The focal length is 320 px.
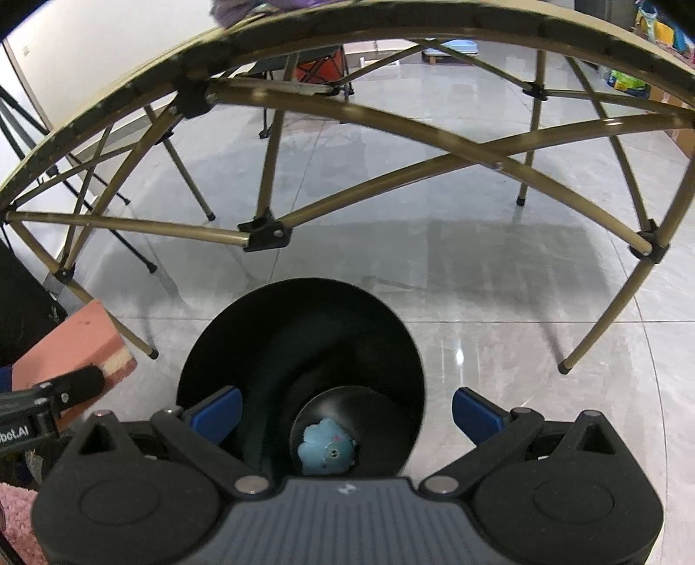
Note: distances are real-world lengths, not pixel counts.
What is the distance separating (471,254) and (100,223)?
0.62m

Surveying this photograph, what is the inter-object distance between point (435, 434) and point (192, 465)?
45.1cm

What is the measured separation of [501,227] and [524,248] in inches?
2.95

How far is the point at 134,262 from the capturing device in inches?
32.00

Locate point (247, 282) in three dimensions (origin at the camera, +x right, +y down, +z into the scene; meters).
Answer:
(-0.220, -0.069, 0.676)

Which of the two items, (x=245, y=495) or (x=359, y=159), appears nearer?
(x=245, y=495)

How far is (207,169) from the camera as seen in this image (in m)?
1.00

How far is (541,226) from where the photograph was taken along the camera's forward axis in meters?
0.62

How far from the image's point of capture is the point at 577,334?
48.5cm

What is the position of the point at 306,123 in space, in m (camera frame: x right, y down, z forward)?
(-0.160, -0.710, 1.046)

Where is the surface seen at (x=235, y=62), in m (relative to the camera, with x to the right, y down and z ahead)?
(-0.067, -0.149, 0.139)

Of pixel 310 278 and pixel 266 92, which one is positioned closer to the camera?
pixel 266 92

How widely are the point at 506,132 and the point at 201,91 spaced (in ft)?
3.36

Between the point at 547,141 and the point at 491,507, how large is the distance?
0.740ft

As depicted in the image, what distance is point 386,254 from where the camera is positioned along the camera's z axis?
2.121 feet

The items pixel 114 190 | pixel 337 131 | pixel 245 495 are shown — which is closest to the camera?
pixel 245 495

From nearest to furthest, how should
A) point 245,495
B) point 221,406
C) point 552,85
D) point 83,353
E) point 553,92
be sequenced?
point 245,495, point 221,406, point 83,353, point 553,92, point 552,85

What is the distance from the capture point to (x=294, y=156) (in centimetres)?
91.9

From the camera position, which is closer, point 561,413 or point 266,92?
point 266,92

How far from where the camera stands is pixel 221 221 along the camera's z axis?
809mm

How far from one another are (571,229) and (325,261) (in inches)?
22.79

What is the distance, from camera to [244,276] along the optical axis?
26.99 inches

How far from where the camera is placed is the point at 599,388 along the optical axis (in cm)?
42.6
